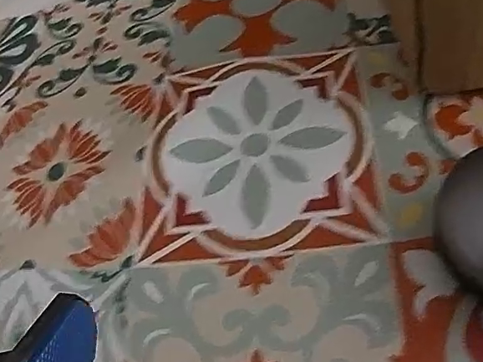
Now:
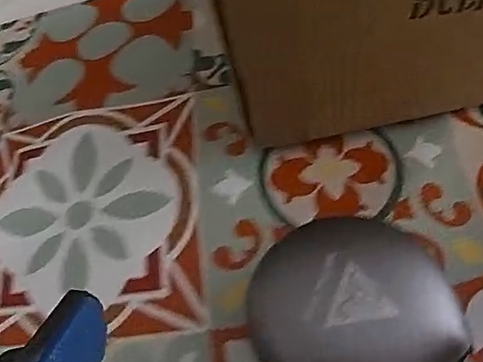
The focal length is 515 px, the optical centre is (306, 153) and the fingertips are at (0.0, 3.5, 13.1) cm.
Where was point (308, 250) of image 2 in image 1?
out of view
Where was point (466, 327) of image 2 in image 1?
out of view
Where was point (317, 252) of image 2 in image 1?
out of view
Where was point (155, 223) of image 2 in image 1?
[332, 153]
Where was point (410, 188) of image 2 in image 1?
out of view
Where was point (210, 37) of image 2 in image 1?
[368, 1]
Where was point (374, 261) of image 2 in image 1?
out of view
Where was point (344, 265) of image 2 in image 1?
out of view
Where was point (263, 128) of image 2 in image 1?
[430, 76]
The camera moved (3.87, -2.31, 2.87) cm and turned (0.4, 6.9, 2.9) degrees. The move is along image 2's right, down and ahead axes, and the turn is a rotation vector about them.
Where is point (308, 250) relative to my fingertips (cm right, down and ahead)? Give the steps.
Same point in image 1: out of view, so can't triangulate
Estimated depth ~ 13.3 cm
Right of the camera = (x - centre x) * depth / focal length = (308 - 306) * 13.3 / 515 = 0.1 cm
Down from the camera = (y - centre y) * depth / focal length = (250 - 153) * 13.3 / 515 = 2.5 cm
Offset = (right, down, depth) - fingertips = (0.1, 2.5, 13.3) - (0.0, 3.5, 13.1) = (0.1, -1.0, 0.2) cm
Between the fingers? yes
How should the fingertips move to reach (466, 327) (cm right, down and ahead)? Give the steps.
Same point in image 1: out of view, so can't triangulate
Estimated depth ~ 12.4 cm
Right of the camera ~ 4.2 cm
Down from the camera ~ 4.5 cm
Offset = (right, down, depth) - fingertips = (4.2, 4.5, 12.4) - (0.0, 3.5, 13.1) = (4.2, 1.0, -0.7) cm
Between the fingers? maybe
